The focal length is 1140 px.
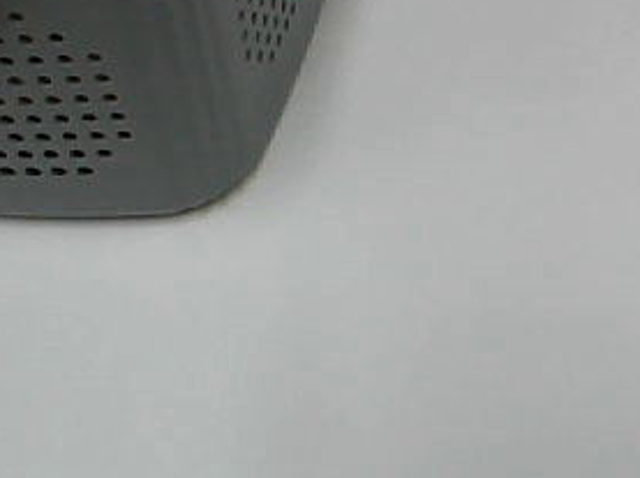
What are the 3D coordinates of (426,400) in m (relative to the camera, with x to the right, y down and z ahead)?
(0.038, 0.057, 0.405)

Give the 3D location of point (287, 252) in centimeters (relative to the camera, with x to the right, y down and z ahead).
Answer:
(-1.3, 0.5, 45.3)

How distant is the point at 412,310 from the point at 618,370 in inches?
3.06

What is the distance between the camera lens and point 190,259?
1.498 feet

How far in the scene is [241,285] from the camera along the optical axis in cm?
44.6

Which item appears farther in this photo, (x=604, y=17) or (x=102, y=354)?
(x=604, y=17)

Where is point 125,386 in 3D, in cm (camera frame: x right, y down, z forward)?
(-7.1, 5.4, 42.3)

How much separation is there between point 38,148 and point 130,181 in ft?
0.121

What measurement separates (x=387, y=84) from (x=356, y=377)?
5.95 inches

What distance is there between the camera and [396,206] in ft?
1.514

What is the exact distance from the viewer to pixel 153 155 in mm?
435

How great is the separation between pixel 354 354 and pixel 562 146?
0.130 meters

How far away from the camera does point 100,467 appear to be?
15.92 inches

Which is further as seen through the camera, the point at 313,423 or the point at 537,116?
the point at 537,116

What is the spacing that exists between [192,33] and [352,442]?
0.501ft

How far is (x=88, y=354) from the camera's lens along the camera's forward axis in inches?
17.09

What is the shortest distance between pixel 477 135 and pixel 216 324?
0.138 m

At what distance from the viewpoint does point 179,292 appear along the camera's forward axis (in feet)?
1.466

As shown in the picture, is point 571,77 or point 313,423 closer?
point 313,423

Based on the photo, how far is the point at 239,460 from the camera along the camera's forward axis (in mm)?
399

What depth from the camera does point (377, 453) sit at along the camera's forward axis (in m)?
0.395
